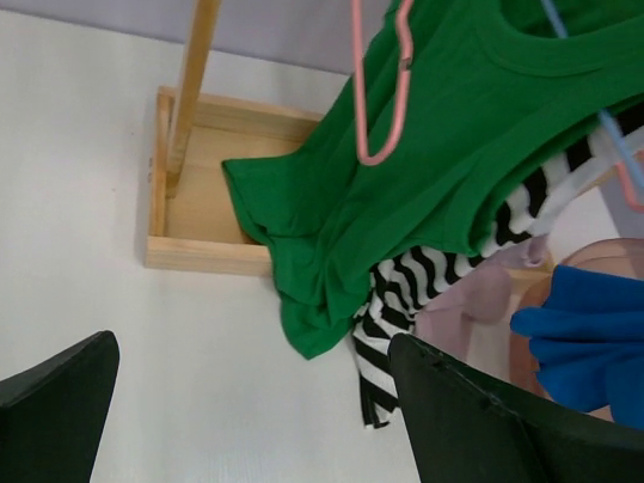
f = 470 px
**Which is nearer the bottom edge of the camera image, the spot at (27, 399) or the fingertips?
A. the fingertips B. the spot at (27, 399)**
B. the spot at (27, 399)

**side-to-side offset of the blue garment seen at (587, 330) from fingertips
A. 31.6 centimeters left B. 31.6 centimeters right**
B. 31.6 centimeters right

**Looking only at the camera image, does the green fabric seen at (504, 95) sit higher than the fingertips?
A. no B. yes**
B. yes

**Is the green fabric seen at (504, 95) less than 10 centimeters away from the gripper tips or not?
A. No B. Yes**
A. No

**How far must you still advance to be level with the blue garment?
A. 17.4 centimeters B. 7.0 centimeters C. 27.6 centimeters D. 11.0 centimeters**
A. 17.4 centimeters

